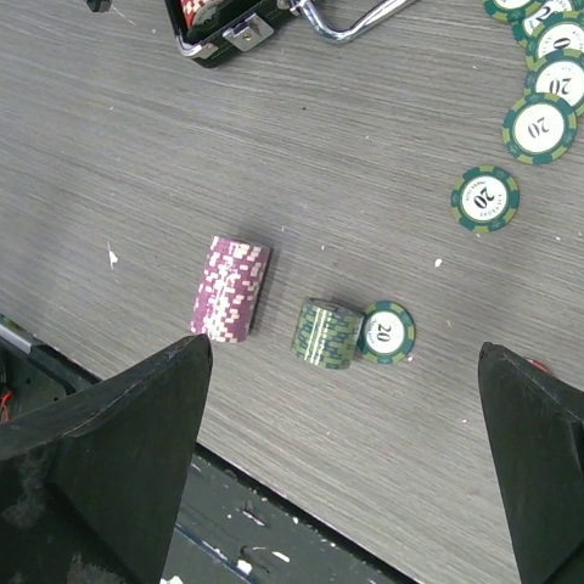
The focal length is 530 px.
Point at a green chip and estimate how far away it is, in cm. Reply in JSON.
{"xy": [486, 194], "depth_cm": 31.2}
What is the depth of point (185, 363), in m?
0.130
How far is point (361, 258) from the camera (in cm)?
34.7
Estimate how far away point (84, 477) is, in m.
0.081
